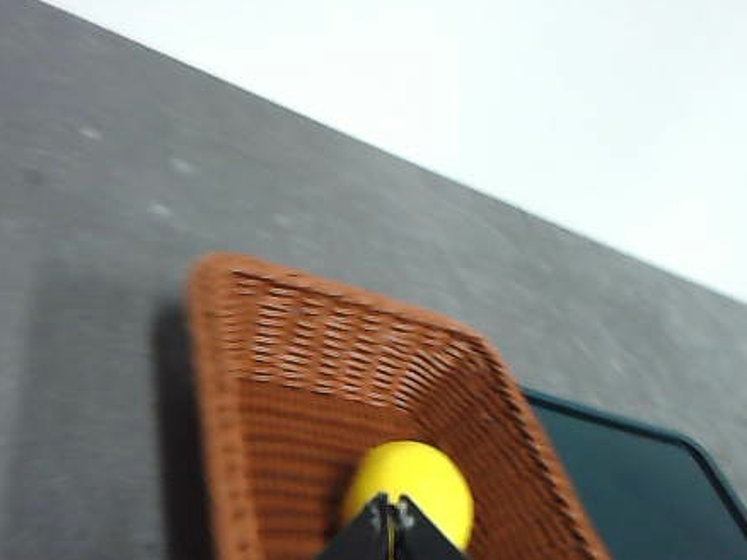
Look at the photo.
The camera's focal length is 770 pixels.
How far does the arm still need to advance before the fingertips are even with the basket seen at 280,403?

That'd be 10.3 in.

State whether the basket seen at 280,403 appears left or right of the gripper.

Left, as far as I can tell.

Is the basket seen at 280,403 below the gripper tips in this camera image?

No.

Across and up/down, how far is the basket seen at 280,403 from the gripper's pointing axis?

It's 2.3 in left and 3.6 in down.

